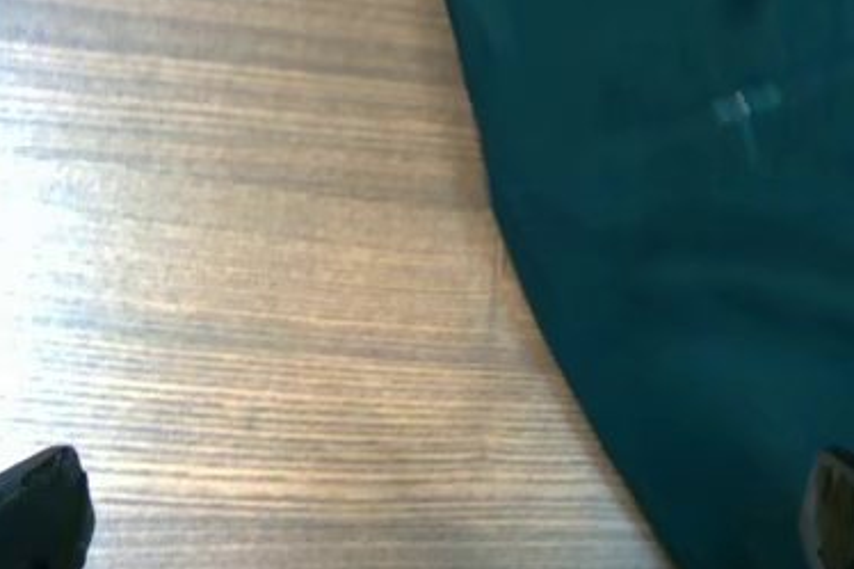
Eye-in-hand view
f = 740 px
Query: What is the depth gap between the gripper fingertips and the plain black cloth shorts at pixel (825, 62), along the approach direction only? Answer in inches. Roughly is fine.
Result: 9
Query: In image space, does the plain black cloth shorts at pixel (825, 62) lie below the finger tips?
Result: no
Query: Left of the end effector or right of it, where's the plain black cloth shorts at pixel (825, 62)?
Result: right
